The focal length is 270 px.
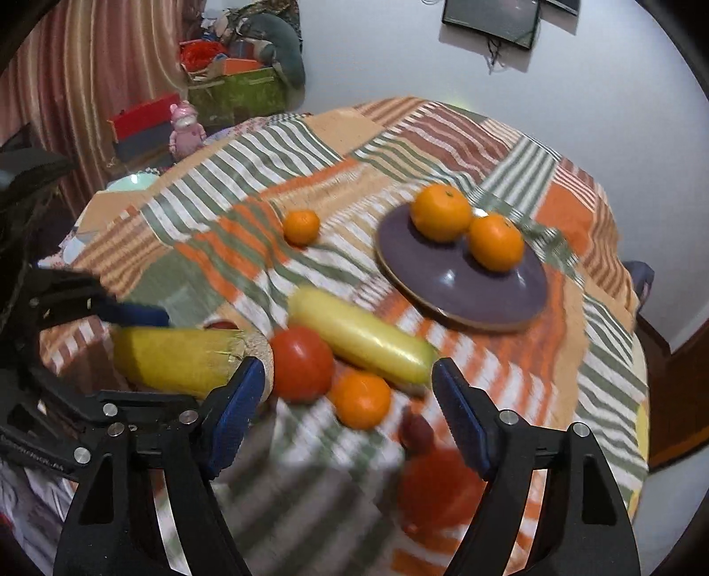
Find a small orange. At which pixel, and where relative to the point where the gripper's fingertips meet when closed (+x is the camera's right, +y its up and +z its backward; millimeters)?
(361, 399), offset (7, -21, -12)

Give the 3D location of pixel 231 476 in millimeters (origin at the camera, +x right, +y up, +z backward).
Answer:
(-59, -93, -108)

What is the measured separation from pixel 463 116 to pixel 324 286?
508 millimetres

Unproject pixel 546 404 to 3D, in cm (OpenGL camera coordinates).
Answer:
(15.4, -8.5, -15.6)

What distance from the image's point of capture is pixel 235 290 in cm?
21.0

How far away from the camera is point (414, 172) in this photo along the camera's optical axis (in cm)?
39.2

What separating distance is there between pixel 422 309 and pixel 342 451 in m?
0.129

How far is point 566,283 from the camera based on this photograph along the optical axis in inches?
10.23

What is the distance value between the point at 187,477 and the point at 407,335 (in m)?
0.149

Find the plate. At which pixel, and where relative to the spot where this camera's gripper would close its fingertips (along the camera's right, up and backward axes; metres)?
(465, 288), offset (0.110, 0.041, -0.109)

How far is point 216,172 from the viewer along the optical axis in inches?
12.35

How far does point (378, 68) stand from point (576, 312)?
4.571ft

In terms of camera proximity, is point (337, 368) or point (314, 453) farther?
point (337, 368)

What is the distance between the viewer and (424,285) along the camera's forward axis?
23.5 cm

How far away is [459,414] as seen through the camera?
0.265 feet

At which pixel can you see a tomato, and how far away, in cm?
(301, 363), 14.2 cm

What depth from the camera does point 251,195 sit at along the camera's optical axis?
319mm

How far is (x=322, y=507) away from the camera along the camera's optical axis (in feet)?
0.337

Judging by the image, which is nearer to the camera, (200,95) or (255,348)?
(255,348)
